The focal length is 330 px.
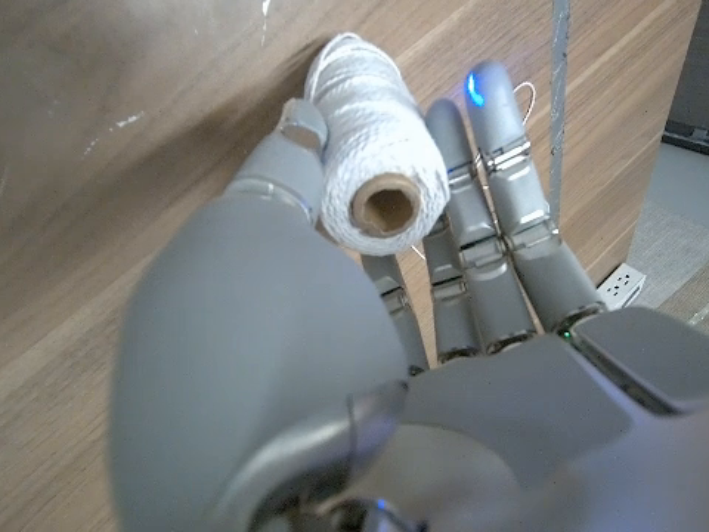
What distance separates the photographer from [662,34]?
30.0 cm

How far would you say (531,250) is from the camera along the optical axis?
0.323 feet

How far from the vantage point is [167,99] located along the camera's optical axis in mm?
157

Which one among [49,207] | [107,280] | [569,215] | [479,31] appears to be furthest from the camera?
[569,215]

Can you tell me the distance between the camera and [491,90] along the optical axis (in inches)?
4.14

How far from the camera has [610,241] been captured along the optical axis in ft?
1.622

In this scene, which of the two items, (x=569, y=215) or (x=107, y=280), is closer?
(x=107, y=280)

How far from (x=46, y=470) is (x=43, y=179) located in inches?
6.66

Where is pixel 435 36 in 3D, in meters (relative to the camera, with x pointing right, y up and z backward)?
(0.049, 0.126, -0.196)

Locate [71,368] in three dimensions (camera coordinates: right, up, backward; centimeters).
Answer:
(-14.9, -5.1, -19.6)

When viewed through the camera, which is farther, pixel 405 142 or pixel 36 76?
pixel 36 76

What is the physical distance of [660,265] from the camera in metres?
0.578

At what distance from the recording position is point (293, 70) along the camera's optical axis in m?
0.172

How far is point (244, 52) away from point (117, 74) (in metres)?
0.050

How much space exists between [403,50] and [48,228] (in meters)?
0.192

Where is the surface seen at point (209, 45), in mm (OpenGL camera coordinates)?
(-61, 87, -154)

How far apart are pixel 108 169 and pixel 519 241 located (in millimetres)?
173

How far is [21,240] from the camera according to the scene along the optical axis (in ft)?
0.524

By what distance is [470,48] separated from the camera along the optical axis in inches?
8.26

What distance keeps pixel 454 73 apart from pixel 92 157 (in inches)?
7.86

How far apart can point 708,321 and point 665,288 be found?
8.0 centimetres

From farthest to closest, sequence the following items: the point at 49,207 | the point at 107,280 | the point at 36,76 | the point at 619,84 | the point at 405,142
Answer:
the point at 619,84 > the point at 107,280 > the point at 49,207 > the point at 36,76 > the point at 405,142

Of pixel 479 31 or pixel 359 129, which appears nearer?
pixel 359 129
